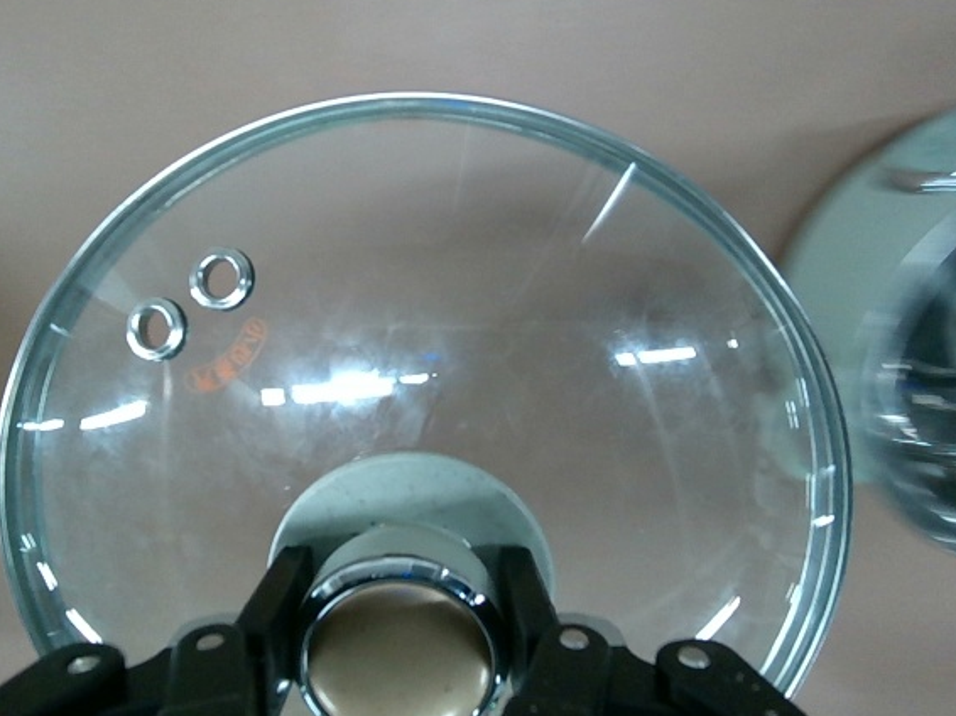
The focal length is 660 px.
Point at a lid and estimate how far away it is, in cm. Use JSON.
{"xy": [345, 237], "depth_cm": 38.7}
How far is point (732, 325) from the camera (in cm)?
18.8
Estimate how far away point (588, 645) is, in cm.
11.3
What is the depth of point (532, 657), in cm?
11.0
